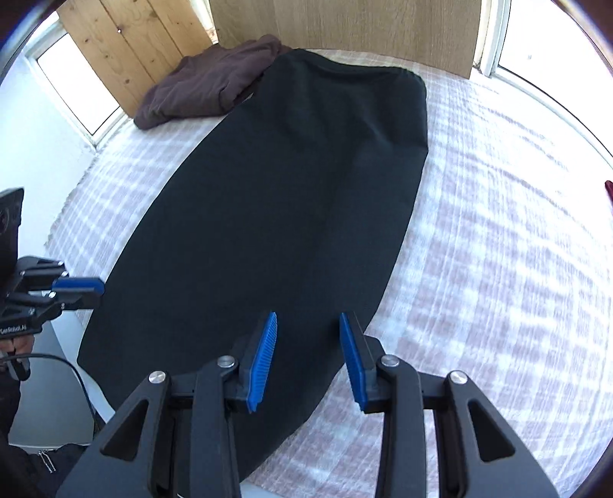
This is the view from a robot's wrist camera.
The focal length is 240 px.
How far away does the pink checked blanket located at <498, 268> sit from the point where this was shot?
A) 22.0 centimeters
B) 13.8 centimeters
-> B
Kindly provide the distance between the spot at <177, 251> and the pink checked blanket located at <498, 268>.
A) 40.9 centimeters
B) 65.9 centimeters
C) 25.4 centimeters
D) 15.8 centimeters
-> C
Is the spot at <302, 71> less than 10 centimeters from the camera?
A) Yes
B) No
-> B
How far does the spot at <469, 131> sit from the spot at <118, 197>?
A) 71.9 centimeters
B) 17.1 centimeters
C) 44.6 centimeters
D) 27.6 centimeters
-> C
What's the camera's distance to the spot at <177, 251>?
A) 16.8 centimeters
B) 10.4 centimeters
-> A
Under 25 centimeters from the camera, the spot at <379, 233>?
A) Yes
B) No
-> A
